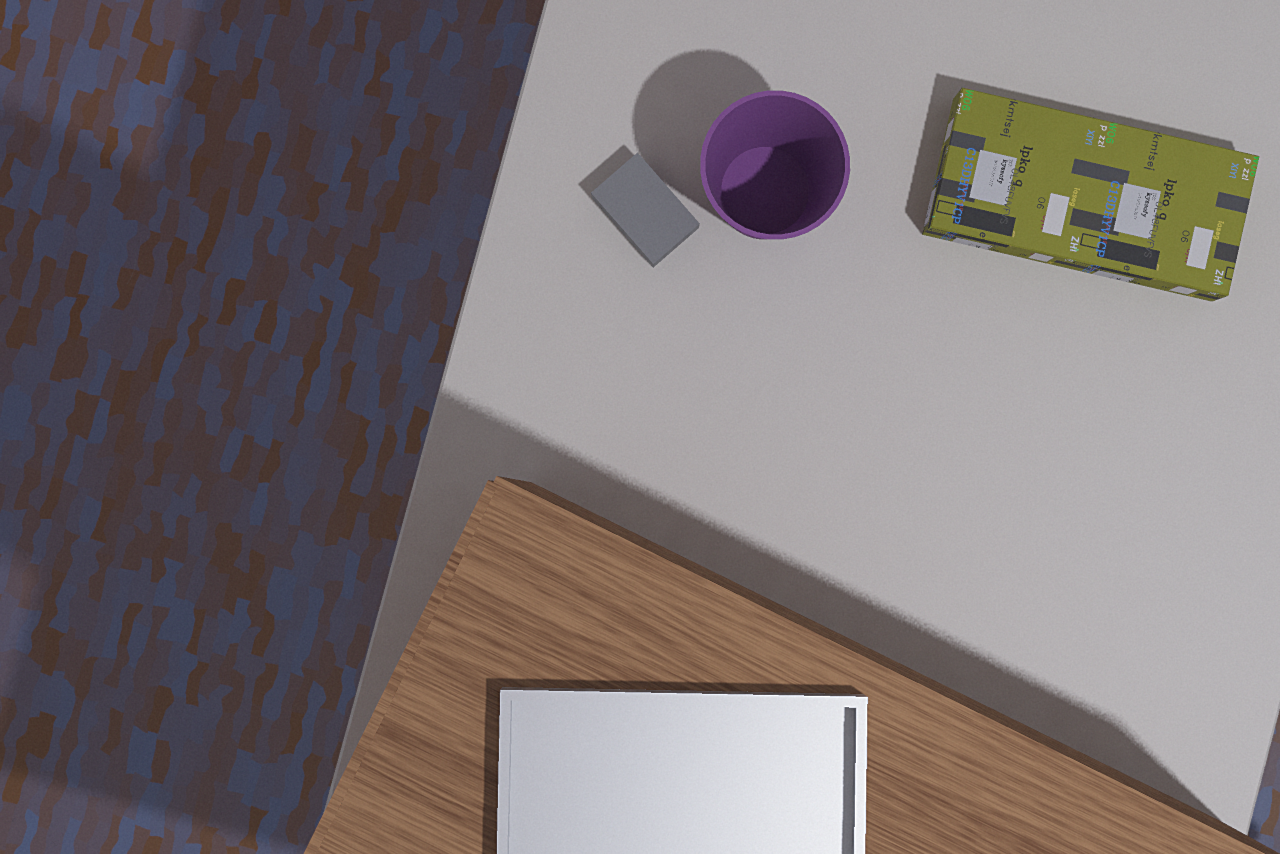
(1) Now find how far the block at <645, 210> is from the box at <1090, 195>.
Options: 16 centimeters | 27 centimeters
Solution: 27 centimeters
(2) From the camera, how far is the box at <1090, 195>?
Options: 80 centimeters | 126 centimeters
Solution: 126 centimeters
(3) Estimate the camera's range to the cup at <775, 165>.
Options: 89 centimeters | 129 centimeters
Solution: 129 centimeters
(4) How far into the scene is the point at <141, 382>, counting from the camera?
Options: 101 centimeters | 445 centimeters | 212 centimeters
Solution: 212 centimeters
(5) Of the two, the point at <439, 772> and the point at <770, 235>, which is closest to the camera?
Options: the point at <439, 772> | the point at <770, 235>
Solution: the point at <439, 772>
